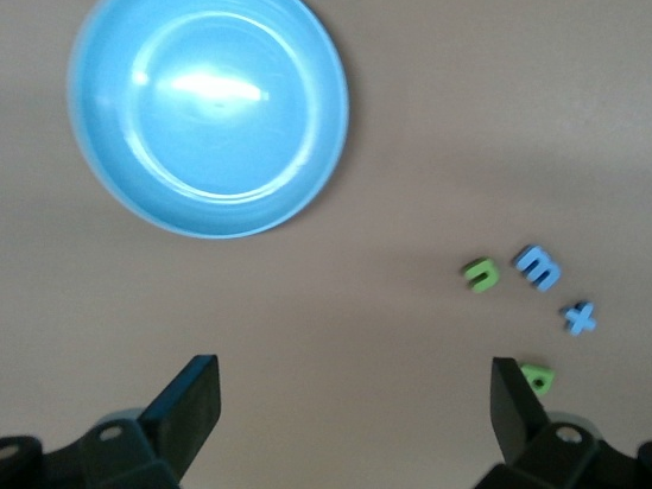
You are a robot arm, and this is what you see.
Q: Sideways and up-down adjustment to point the claw at the blue plate at <209, 96>? Measure in cm. Answer in a sentence.
A: 12.3 cm left and 13.1 cm up should do it.
